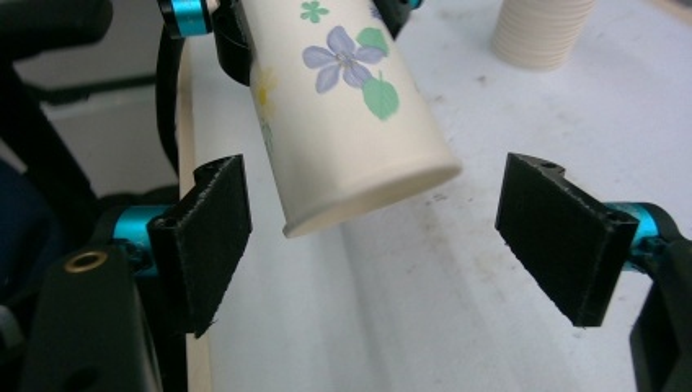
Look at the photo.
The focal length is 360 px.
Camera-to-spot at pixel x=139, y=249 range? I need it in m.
0.077
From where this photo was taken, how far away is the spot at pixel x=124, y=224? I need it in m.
0.080
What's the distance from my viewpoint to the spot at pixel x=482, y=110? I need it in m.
0.297
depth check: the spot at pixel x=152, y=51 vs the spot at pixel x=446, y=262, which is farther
spot at pixel x=152, y=51
